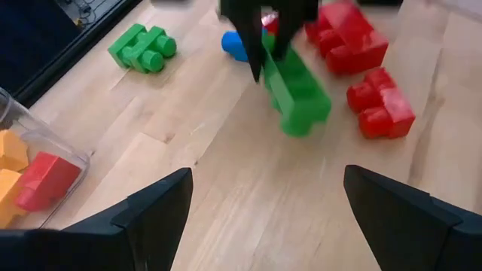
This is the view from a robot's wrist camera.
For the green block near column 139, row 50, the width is 3.2 inches.
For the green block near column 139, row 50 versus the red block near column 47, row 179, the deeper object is the green block.
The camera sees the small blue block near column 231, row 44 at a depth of 12.2 inches.
